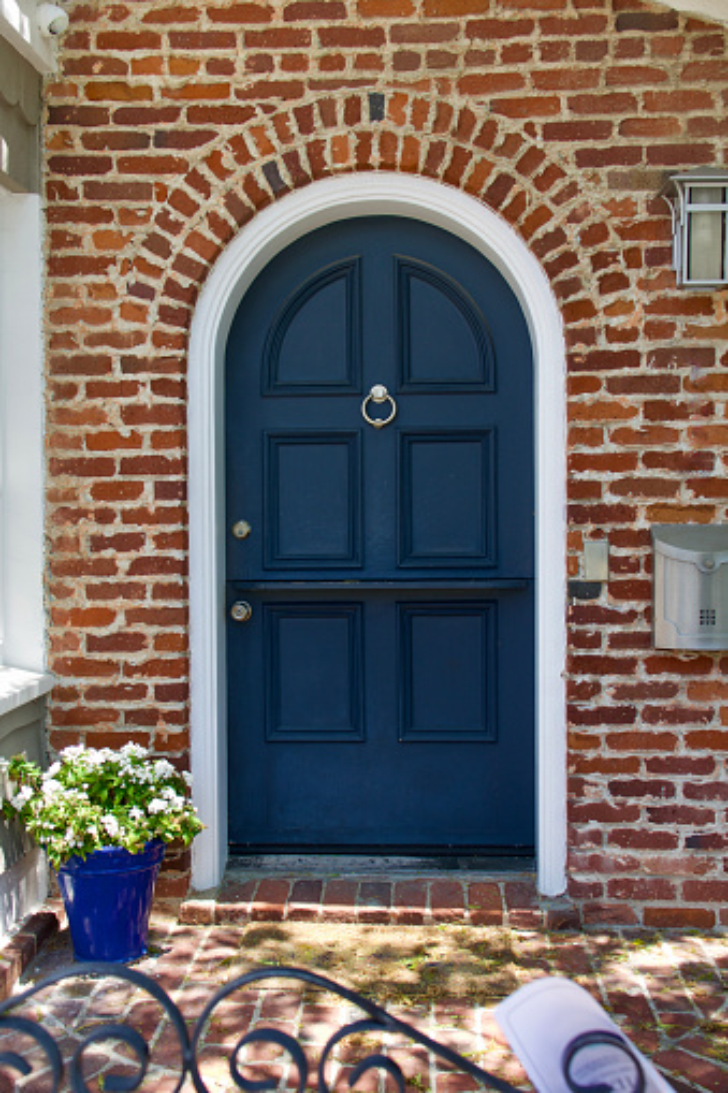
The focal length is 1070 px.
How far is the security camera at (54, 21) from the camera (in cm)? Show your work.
Opposite edges: (49, 3), (49, 36)
True size ~ 11.0 cm
Apparent size = 36 - 3 = 33 px
Depth = focal length * true size / apparent size = 1070 * 11.0 / 33 = 356.7 cm
